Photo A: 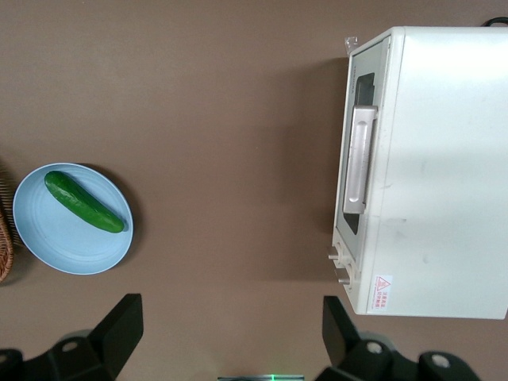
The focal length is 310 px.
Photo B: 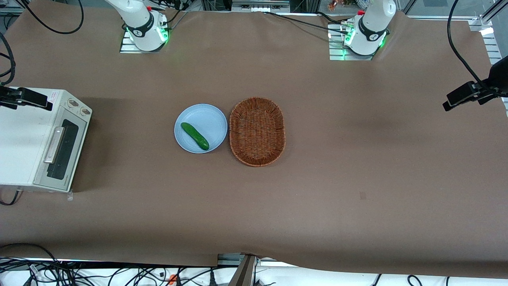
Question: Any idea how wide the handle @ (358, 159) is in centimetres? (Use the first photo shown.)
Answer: 2.4 cm.

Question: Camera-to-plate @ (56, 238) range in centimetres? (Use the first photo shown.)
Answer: 60.1 cm.

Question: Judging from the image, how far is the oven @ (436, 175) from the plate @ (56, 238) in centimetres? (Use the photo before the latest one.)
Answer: 66.6 cm.

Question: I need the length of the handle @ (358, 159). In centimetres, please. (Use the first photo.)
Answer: 13.3 cm.

